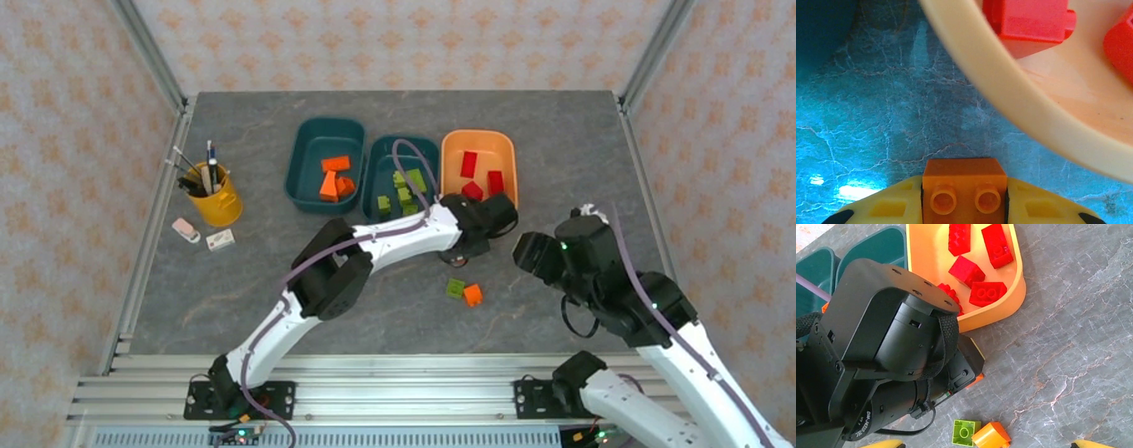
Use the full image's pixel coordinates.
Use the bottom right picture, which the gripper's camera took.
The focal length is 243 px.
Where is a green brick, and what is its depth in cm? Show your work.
Pixel: (965, 432)
Edges: (964, 445), (968, 420)
Apparent span = sqrt((968 - 964)**2 + (445 - 420)**2) = 25 px
Real span ~ 3.2 cm
Depth = focal length * real span / apparent span = 243 * 3.2 / 25 = 31.1 cm
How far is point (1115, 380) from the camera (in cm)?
27.5
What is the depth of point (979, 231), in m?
0.399
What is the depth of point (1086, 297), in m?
0.309
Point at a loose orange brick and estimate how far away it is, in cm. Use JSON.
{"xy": [991, 437], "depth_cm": 29.3}
